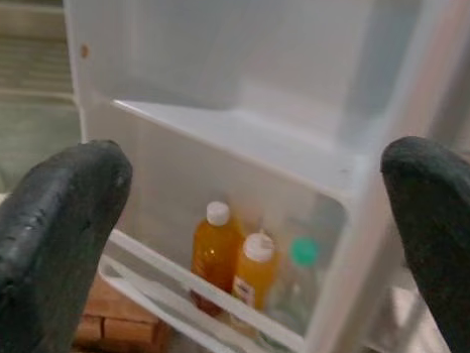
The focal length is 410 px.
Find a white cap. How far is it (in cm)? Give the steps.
Pixel: (259, 246)
Endpoints: (243, 248), (273, 248)
Apparent size = 273 - 243 = 30 px
Actual size ~ 3.9 cm
Depth = focal length * actual size / apparent size = 410 * 3.9 / 30 = 53.3 cm
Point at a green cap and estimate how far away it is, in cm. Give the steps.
Pixel: (305, 251)
Endpoints: (290, 252), (318, 252)
Apparent size = 318 - 290 = 28 px
Actual size ~ 3.2 cm
Depth = focal length * actual size / apparent size = 410 * 3.2 / 28 = 46.9 cm
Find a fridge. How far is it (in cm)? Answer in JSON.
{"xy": [369, 19], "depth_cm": 31.1}
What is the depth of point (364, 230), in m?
0.366
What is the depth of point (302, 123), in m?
0.412
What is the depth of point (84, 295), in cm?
7.7
